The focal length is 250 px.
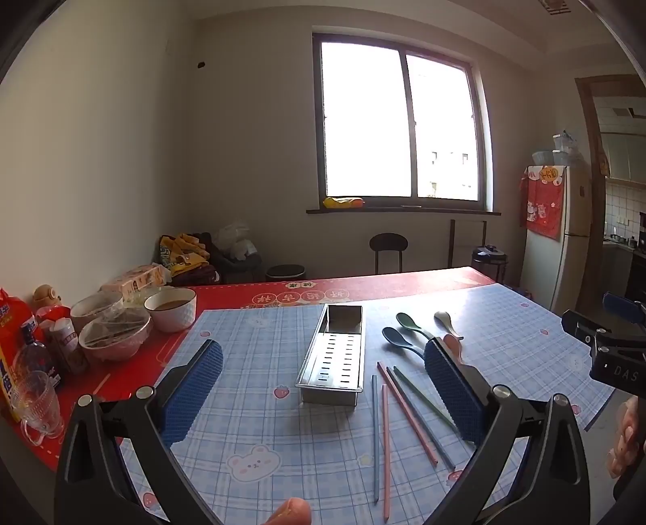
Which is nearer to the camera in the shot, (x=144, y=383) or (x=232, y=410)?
(x=232, y=410)

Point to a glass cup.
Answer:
[36,404]

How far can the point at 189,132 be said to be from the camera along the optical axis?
4.222 feet

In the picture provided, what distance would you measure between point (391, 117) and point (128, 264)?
184.2 centimetres

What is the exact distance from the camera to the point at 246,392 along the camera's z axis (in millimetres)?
358

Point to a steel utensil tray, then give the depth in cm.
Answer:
(331, 355), 45.5 cm

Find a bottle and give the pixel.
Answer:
(36, 355)

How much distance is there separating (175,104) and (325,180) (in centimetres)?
110.6

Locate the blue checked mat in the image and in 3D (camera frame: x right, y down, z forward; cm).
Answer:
(250,408), at (-10.7, 21.1, 32.5)

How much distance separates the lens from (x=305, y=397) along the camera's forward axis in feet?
1.10

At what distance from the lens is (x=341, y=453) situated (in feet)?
0.81

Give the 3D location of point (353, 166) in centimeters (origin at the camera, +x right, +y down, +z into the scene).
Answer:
(22.0, -70.6, 160.4)

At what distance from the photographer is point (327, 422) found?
0.981ft

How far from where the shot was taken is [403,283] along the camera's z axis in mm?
804

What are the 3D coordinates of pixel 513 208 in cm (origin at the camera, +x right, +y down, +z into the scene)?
(166.0, -51.8, 162.3)

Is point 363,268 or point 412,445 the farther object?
point 363,268

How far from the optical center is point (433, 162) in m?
1.65

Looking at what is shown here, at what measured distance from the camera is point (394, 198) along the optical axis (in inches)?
65.73

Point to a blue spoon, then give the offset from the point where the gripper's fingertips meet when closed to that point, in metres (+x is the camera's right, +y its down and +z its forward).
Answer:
(397, 339), offset (0.156, 0.109, 0.345)

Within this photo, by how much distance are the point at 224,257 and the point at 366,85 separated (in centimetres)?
154.4

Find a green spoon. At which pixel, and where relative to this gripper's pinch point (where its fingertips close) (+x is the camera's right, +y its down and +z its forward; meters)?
(407, 322), offset (0.198, 0.086, 0.403)

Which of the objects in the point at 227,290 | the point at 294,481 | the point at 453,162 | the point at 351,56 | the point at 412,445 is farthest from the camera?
the point at 453,162

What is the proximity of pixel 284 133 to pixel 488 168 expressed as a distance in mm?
1641
